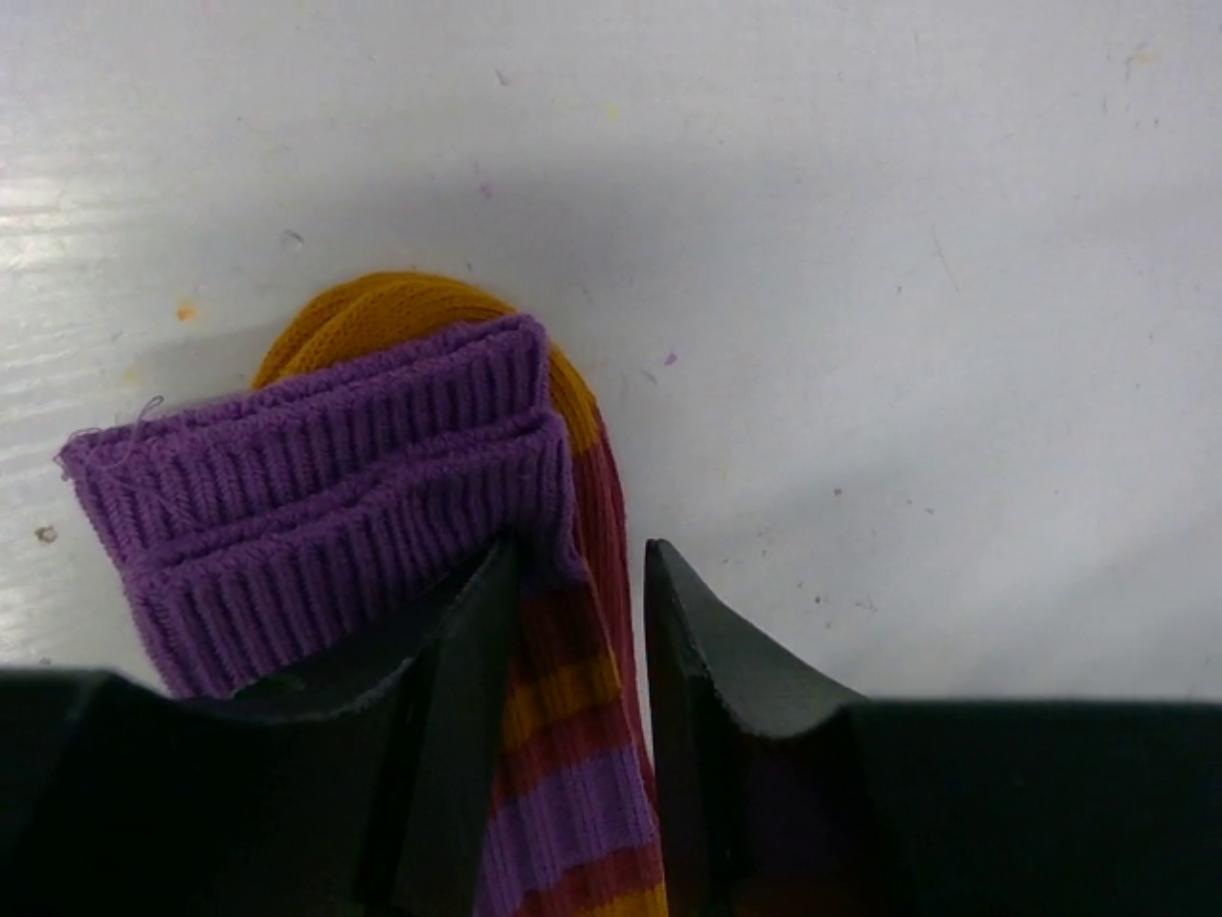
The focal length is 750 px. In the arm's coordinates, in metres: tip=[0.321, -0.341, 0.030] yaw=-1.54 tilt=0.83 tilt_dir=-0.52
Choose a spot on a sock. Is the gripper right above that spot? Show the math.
Sock: pixel (569, 849)
Going straight down, the gripper lands at: (578, 552)
Offset right in the picture ≈ -0.004 m
Offset up in the picture ≈ -0.064 m
Picture right, in the arm's axes = (cos(yaw), sin(yaw)) = (cos(-1.54), sin(-1.54)) = (0.031, -1.000)
Picture up, in the arm's axes = (-sin(yaw), cos(yaw)) = (1.000, 0.031)
Move = offset right · picture right + offset up · picture up = -0.004 · (0.031, -1.000) + (-0.064) · (1.000, 0.031) = (-0.064, 0.002) m
Target = tip + move = (0.321, -0.341) + (-0.064, 0.002) = (0.257, -0.339) m
Length of the move = √((-0.064)² + 0.002²) = 0.064 m
Lined up (within 0.02 m)? 0.064 ≥ 0.02, so no
